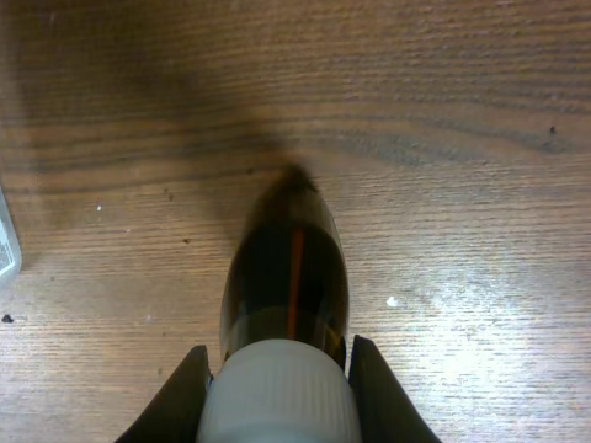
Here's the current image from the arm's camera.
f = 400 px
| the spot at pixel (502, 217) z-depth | 16.5 cm |
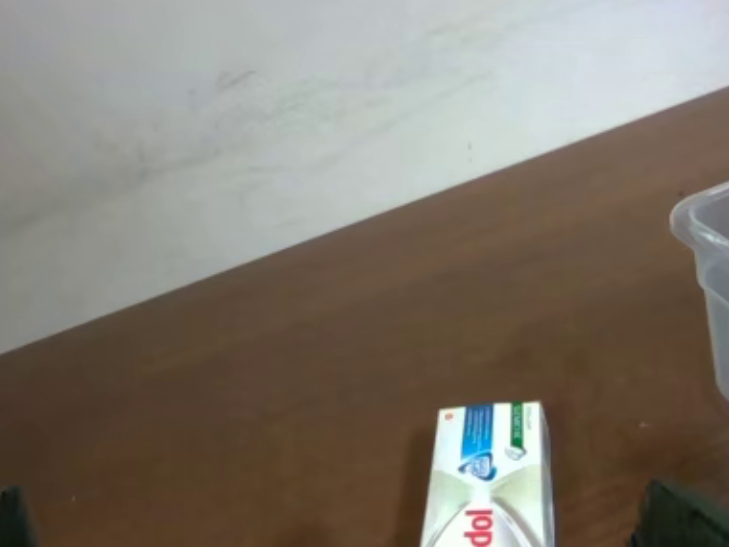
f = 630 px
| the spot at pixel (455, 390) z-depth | 37.0 cm |
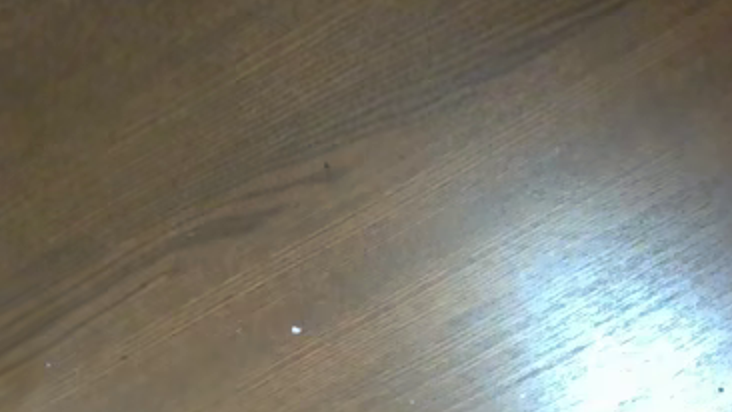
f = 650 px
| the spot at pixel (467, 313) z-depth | 35.5 cm |
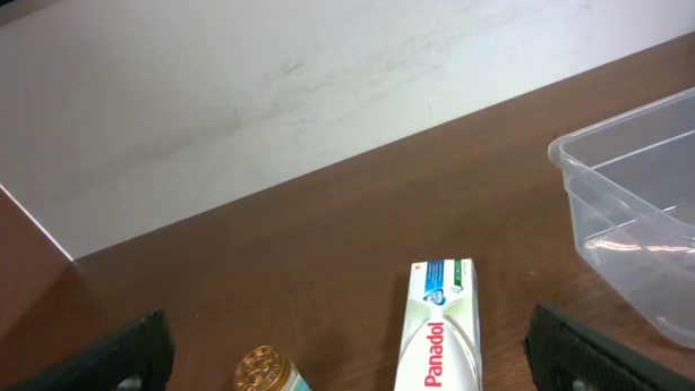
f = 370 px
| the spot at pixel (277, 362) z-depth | 23.7 cm |
